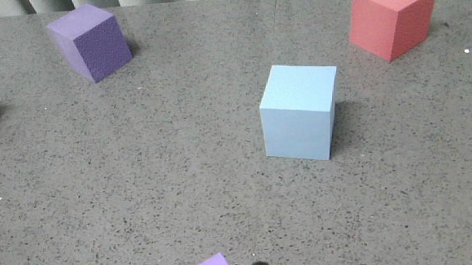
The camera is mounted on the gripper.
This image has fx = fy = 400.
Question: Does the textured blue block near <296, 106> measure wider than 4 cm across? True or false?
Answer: true

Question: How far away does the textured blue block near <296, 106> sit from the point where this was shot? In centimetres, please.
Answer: Depth: 33.4 cm.

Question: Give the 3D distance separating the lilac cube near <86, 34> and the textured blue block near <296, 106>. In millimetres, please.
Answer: roughly 277 mm

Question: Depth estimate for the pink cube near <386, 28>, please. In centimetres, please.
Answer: Close to 42.3 cm.

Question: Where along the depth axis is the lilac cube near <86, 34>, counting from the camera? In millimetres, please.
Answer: It's roughly 458 mm from the lens.

